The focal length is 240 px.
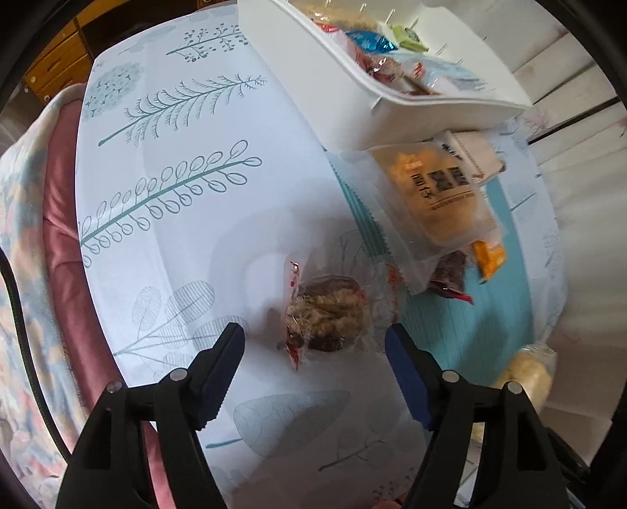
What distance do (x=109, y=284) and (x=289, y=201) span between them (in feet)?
0.476

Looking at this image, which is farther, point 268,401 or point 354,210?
point 354,210

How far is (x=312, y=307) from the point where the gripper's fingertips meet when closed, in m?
0.012

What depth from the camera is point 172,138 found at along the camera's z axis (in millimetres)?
144

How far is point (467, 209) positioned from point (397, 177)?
0.182 feet

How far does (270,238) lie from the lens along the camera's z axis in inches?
6.14

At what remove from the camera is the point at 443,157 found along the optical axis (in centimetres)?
14.7

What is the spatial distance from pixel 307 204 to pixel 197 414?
0.141 metres

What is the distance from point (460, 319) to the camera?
0.616ft

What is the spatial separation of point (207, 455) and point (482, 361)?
270mm

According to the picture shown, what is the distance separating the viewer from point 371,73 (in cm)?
15.6

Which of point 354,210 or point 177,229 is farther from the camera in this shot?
point 354,210

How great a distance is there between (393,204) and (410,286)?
0.049 metres

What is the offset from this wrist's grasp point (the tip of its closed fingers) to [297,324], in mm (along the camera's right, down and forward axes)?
(-8, -2, 3)

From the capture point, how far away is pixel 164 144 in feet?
0.466

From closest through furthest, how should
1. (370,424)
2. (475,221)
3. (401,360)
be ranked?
(401,360) → (475,221) → (370,424)

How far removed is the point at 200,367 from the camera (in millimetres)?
77

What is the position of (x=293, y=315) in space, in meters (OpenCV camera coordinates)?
(-0.011, 0.028, 0.134)

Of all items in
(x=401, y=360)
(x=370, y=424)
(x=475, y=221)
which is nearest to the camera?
(x=401, y=360)

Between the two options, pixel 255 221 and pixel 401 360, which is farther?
pixel 255 221

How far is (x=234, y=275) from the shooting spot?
149 mm

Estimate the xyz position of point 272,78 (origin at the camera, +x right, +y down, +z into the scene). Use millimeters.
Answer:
(-36, -168, 166)

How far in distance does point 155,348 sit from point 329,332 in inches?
4.61

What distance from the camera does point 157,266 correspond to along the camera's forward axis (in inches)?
5.38

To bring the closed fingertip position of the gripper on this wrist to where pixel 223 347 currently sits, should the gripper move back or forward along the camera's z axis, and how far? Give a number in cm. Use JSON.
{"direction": "back", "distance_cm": 4.0}

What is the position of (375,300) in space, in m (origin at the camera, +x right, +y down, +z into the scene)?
(0.045, 0.025, 0.169)

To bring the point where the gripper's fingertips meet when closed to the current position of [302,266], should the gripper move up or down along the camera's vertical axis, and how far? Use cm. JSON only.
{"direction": "up", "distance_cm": 3.5}
